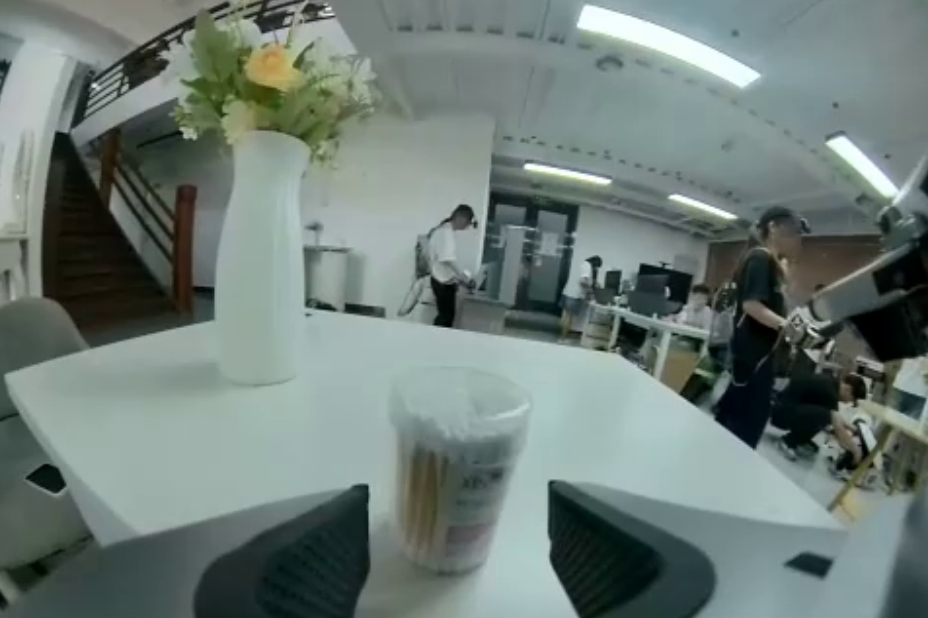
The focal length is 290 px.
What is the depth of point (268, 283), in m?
0.245
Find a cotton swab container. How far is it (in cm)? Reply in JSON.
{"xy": [461, 468], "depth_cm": 9.3}
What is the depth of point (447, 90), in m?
2.563
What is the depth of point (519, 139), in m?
3.500
